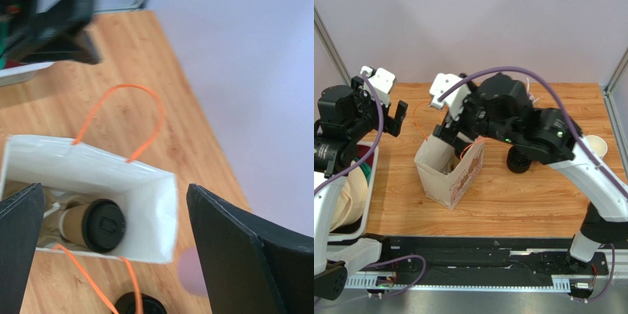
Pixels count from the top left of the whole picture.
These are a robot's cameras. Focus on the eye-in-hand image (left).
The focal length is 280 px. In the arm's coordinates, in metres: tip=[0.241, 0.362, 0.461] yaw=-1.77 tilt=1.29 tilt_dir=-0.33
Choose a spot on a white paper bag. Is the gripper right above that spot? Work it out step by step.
White paper bag: at (72, 160)
Spot straight below the gripper: (25, 244)
Gap right in the picture ≈ 0.028 m
Gap up in the picture ≈ 0.098 m
Picture right, in the arm's axes = (cos(yaw), sin(yaw)) = (cos(-1.77), sin(-1.77)) = (-0.198, -0.980)
Picture up, in the arm's axes = (-sin(yaw), cos(yaw)) = (0.980, -0.198)
Move = gap right × picture right + gap up × picture up = 0.028 × (-0.198, -0.980) + 0.098 × (0.980, -0.198) = (0.090, -0.047) m
New position = tip + move = (0.241, 0.362) + (0.090, -0.047) = (0.331, 0.315) m
Length of the move = √(0.090² + (-0.047)²) = 0.102 m
Lined up (within 0.02 m)? 0.102 ≥ 0.02, so no
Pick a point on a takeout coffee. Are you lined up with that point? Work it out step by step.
Takeout coffee: at (94, 225)
Spot straight below the gripper: (25, 244)
Gap right in the picture ≈ 0.089 m
Gap up in the picture ≈ 0.023 m
Picture right, in the arm's axes = (cos(yaw), sin(yaw)) = (cos(-1.77), sin(-1.77)) = (-0.198, -0.980)
Picture up, in the arm's axes = (-sin(yaw), cos(yaw)) = (0.980, -0.198)
Move = gap right × picture right + gap up × picture up = 0.089 × (-0.198, -0.980) + 0.023 × (0.980, -0.198) = (0.005, -0.092) m
New position = tip + move = (0.241, 0.362) + (0.005, -0.092) = (0.246, 0.270) m
Length of the move = √(0.005² + (-0.092)²) = 0.092 m
Lined up (within 0.02 m)? 0.092 ≥ 0.02, so no
